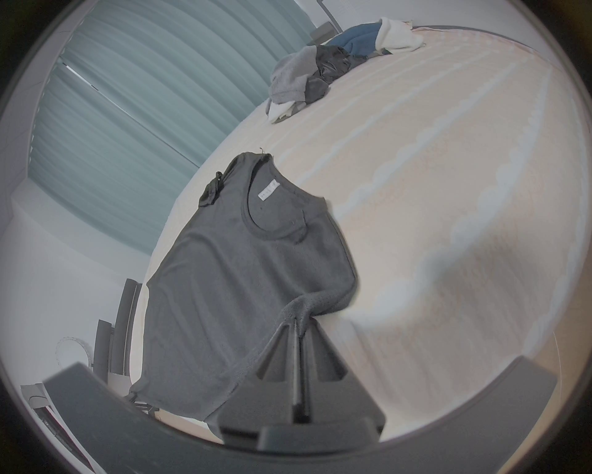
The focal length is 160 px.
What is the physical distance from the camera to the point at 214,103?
102.0 centimetres

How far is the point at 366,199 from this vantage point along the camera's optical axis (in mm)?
117

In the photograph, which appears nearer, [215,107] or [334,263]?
[334,263]

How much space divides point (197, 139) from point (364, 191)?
5.449ft

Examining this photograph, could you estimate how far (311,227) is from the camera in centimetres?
12.8

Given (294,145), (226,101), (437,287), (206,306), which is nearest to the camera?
(437,287)

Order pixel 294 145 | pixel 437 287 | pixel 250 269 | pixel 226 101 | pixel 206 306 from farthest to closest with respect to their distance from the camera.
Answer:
pixel 226 101, pixel 294 145, pixel 206 306, pixel 250 269, pixel 437 287

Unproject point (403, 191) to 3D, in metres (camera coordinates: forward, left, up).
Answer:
(0.100, -0.079, 0.033)

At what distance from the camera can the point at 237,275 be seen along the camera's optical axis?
0.156 meters

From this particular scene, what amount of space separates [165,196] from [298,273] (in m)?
2.019

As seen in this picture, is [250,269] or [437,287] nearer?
[437,287]

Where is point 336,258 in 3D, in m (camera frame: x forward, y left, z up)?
(0.105, -0.028, -0.014)

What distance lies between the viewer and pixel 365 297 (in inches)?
3.47

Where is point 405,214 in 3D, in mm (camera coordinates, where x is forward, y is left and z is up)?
(93, -73, 15)

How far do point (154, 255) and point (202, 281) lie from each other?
85.5cm

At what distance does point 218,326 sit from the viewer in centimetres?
14.3

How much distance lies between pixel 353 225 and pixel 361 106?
0.641 ft

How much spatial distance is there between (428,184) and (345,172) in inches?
2.95

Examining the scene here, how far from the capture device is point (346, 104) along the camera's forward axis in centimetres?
20.5

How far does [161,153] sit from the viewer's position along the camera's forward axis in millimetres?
1131

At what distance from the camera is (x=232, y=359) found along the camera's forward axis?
0.114 meters

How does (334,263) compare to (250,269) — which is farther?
(250,269)

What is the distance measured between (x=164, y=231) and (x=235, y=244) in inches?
40.81
